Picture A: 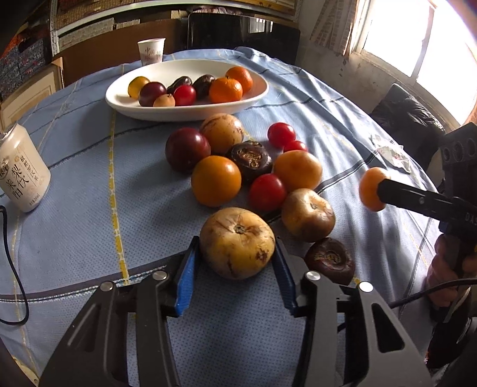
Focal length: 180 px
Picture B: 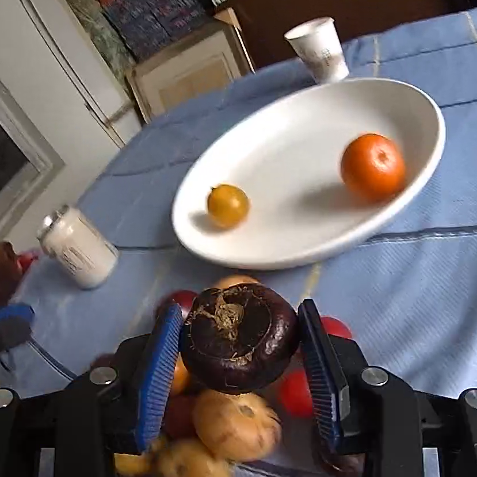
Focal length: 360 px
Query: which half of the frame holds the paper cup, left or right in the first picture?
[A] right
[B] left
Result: B
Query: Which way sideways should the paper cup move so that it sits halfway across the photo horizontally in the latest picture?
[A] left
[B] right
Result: A
